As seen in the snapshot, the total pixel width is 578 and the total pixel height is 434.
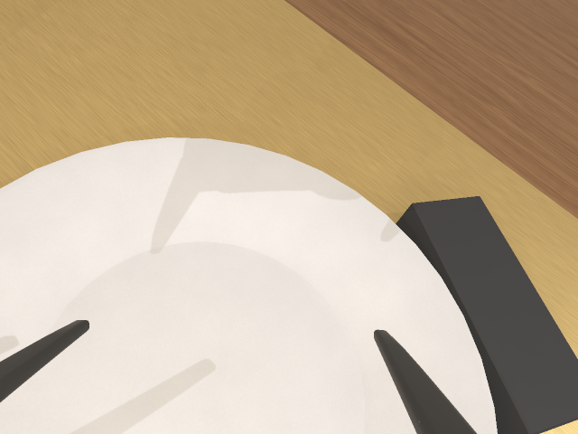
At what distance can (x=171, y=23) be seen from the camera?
0.999 ft

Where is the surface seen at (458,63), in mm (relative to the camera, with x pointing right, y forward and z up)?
(719, 1996, 650)

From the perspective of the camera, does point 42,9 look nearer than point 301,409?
No

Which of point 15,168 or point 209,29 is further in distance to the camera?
point 209,29

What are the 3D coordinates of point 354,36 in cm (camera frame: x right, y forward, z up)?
(26.6, 190.9, 73.1)

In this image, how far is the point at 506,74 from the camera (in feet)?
6.717

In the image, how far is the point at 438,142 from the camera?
1.005 feet

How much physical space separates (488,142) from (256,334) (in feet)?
5.722

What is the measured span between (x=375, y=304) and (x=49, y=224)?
5.61 inches

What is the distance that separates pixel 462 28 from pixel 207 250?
7.609 ft

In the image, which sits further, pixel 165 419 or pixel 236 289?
pixel 236 289

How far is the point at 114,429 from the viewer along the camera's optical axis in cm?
16.4

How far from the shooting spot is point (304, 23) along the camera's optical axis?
1.131 feet

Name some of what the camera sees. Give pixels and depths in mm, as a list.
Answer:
- plate [219,298]: 202 mm
- block [499,314]: 210 mm

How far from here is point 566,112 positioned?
1998mm

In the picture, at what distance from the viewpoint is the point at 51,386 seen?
0.547 ft

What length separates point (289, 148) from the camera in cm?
26.8

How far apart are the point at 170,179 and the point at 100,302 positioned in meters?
0.062
